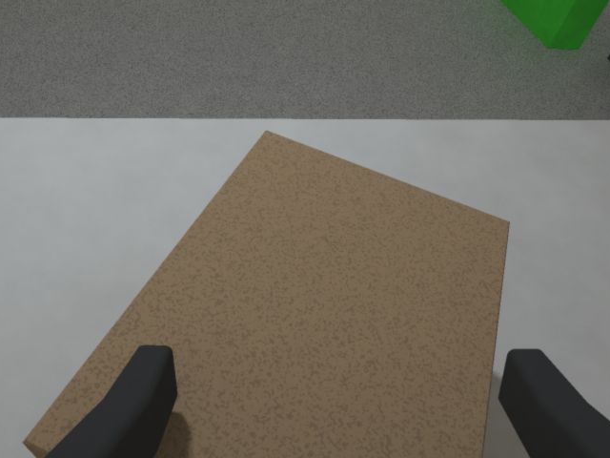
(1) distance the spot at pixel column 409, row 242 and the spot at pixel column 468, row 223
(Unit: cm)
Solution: Looks like 3.3 cm.
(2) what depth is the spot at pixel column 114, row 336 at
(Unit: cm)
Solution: The camera is 15.0 cm from the spot at pixel column 114, row 336.
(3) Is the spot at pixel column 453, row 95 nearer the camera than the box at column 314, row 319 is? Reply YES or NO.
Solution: NO
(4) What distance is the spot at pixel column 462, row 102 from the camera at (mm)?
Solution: The spot at pixel column 462, row 102 sits about 1917 mm away.
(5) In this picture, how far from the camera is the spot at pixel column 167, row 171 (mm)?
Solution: 333 mm or so.
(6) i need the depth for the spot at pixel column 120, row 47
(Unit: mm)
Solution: It's roughly 1790 mm from the lens.
